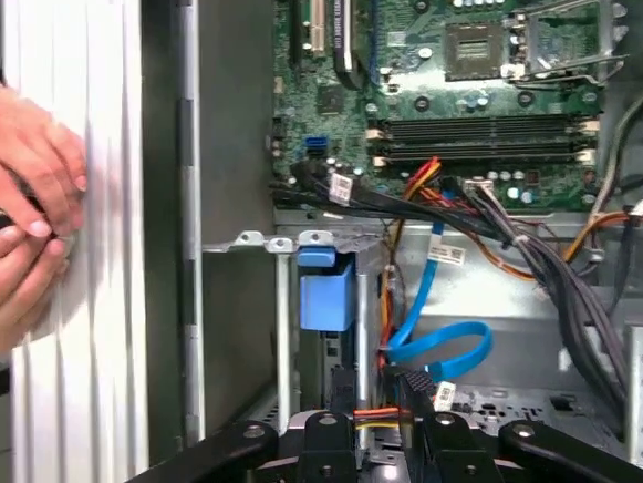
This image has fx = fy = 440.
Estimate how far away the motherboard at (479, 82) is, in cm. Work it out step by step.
Physical size ≈ 24.8 cm
Edges: (273, 82), (604, 82)
Apparent size = 604 − 273 = 331 px
Distance from the camera = focal length × physical size / apparent size = 440 × 24.8 / 331 = 33.0 cm
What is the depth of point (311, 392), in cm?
21.6
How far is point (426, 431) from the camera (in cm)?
11.1
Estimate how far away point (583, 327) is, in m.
0.224
